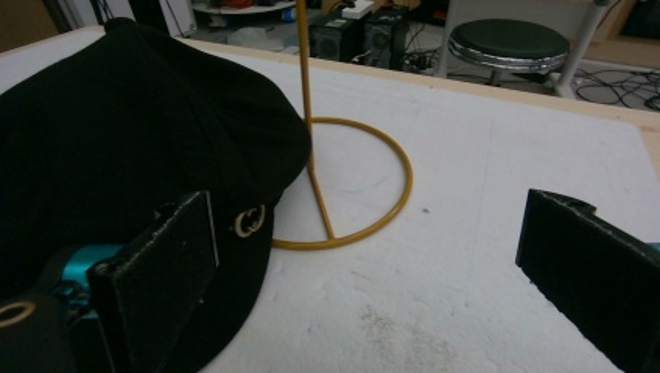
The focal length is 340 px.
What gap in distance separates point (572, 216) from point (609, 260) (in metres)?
0.012

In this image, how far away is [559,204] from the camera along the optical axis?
80mm

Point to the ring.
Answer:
[366,210]

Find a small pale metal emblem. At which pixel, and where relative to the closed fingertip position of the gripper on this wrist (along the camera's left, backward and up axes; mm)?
[249,223], offset (53, -76, -14)

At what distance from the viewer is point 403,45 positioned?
1788 mm

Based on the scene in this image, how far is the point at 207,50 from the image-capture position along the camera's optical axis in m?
0.494

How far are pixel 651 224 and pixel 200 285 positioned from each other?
28.6cm

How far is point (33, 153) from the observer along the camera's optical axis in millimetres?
142

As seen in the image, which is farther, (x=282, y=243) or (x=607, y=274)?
(x=282, y=243)

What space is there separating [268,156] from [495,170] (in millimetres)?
184

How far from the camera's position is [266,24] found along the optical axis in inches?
104.31

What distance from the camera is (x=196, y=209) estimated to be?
0.083 metres

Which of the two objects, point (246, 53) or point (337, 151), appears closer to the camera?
point (337, 151)

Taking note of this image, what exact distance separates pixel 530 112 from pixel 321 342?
30.4cm

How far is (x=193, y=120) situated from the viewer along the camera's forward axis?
16.2 centimetres

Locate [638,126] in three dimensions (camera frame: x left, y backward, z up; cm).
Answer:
(-29.5, -32.1, 5.7)

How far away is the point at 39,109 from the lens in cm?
15.0

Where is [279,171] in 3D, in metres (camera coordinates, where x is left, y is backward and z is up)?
(0.029, -0.193, 0.008)

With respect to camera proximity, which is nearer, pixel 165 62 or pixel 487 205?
pixel 165 62
